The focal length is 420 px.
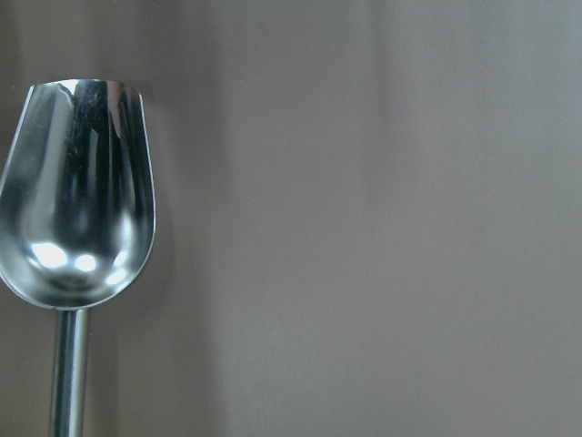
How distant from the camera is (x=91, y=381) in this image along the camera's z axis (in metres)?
0.29

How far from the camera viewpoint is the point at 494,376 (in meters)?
0.30

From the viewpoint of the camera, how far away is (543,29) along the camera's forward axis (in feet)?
0.93

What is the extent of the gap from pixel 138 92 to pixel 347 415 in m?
0.27

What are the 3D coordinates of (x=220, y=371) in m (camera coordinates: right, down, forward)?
(-0.050, 0.109, 0.296)

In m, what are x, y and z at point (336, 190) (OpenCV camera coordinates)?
(0.031, -0.018, 0.288)

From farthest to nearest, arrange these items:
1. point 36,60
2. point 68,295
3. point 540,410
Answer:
point 540,410
point 36,60
point 68,295

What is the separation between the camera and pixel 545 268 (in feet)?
0.97

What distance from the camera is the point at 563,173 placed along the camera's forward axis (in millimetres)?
291

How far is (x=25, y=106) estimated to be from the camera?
25.4 cm

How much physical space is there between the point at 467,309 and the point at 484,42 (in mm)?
183

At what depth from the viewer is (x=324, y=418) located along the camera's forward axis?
0.988 ft

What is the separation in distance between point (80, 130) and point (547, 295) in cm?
33.1

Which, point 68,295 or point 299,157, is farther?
point 299,157

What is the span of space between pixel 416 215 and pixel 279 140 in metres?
0.11

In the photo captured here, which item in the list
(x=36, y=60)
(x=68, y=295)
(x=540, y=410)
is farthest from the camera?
(x=540, y=410)

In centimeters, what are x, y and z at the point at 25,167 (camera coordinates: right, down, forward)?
(-15.8, -2.9, 24.8)

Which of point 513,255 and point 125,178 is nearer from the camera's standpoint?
point 125,178

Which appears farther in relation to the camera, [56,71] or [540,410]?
[540,410]

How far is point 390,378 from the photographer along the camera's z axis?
0.30m

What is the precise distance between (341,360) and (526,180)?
180 mm

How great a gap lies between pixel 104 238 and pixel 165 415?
5.44 inches

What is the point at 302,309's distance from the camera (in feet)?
0.96
